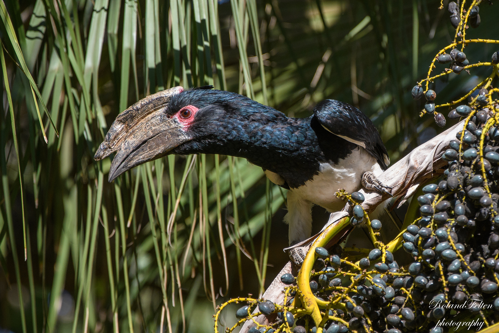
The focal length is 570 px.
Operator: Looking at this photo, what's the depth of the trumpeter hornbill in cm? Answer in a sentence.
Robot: The camera is 76.6 centimeters from the trumpeter hornbill.
